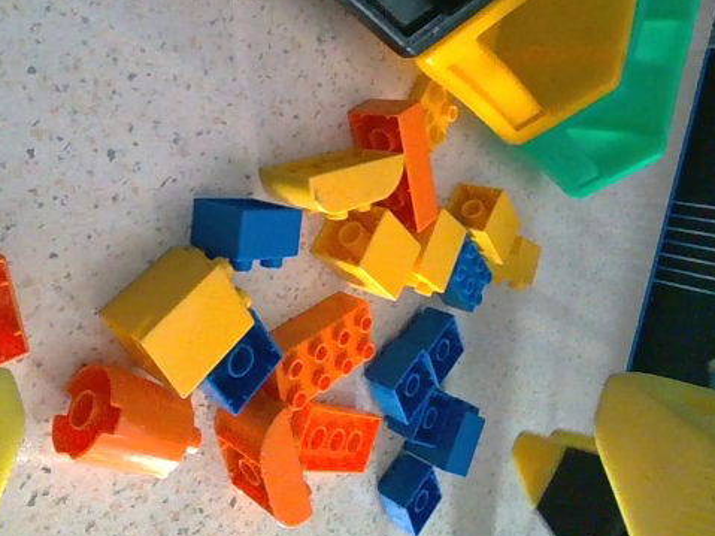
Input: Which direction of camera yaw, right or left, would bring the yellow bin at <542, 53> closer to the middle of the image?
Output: Right.
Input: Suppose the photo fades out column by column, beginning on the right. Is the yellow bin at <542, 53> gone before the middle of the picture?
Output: Yes.
